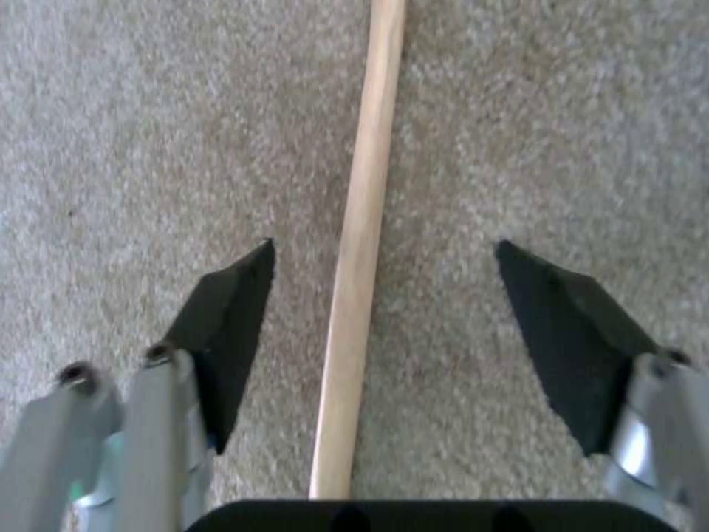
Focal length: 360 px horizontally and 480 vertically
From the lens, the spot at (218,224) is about 0.173 meters away.
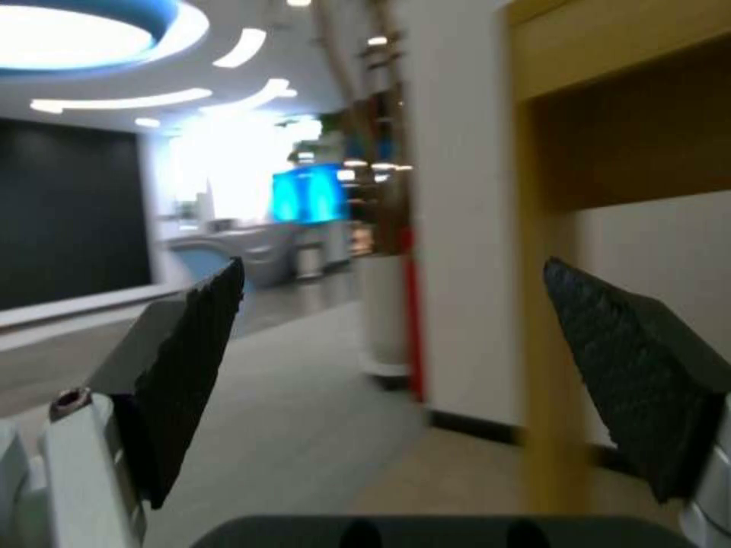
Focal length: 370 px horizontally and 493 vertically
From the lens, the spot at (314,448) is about 1.320 meters away.
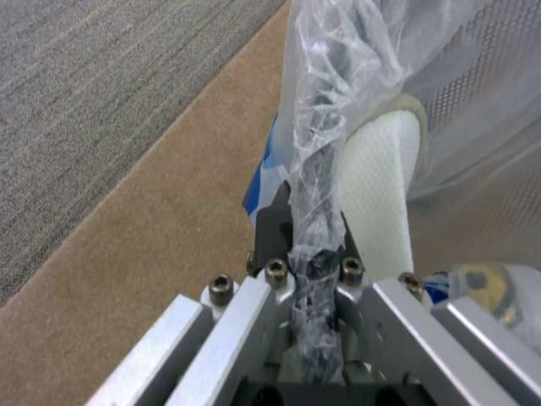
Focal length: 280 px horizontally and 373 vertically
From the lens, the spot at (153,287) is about 0.414 meters away.
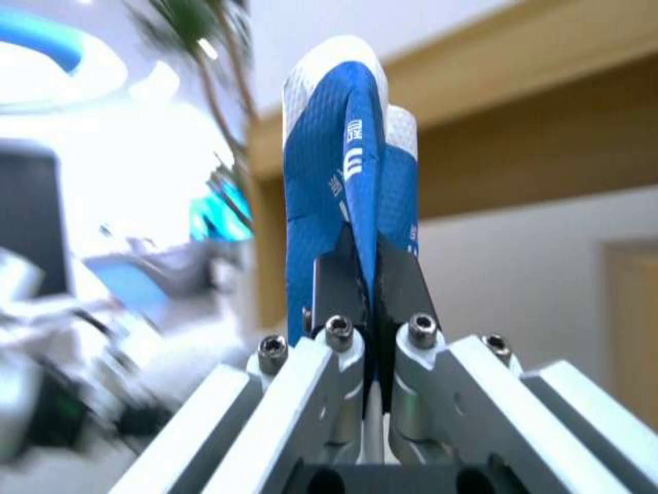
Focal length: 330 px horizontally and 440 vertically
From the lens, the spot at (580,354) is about 0.937 meters away.
